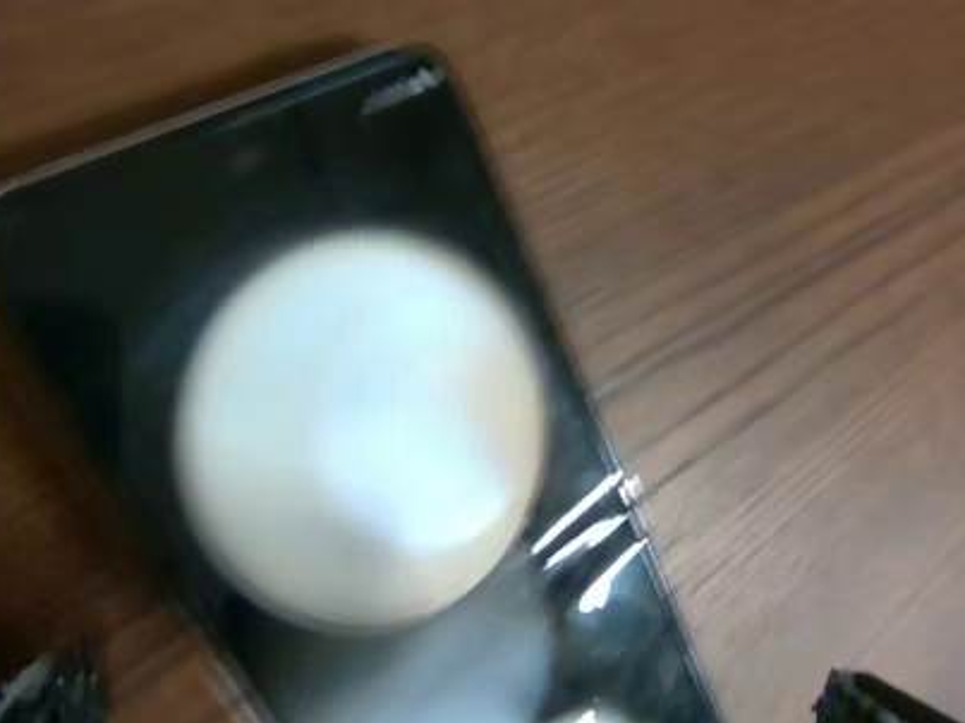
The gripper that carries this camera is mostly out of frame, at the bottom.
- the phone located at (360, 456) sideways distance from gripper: 0.015 m to the left
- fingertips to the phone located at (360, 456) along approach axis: 0.028 m
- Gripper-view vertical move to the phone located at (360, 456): up
